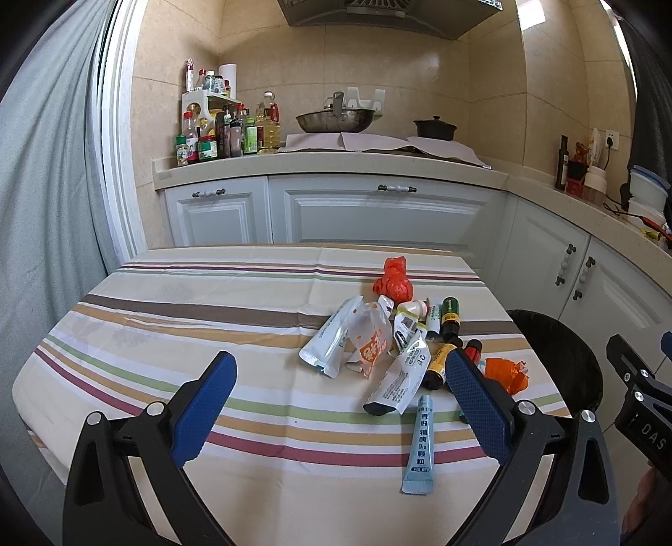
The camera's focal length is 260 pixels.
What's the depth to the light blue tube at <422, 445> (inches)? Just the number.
6.5
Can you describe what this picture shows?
Two gripper arms with blue pads reach over a striped tablecloth holding a pile of tubes, small bottles and crumpled packaging, with a kitchen counter and cabinets behind.
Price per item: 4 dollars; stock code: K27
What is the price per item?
The price per item is 4 dollars.
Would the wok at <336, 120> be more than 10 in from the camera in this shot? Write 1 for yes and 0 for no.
1
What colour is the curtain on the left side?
The curtain is grey.
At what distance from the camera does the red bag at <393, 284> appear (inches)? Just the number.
12.9
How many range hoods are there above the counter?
There is one range hood.
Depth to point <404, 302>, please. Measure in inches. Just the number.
12.9
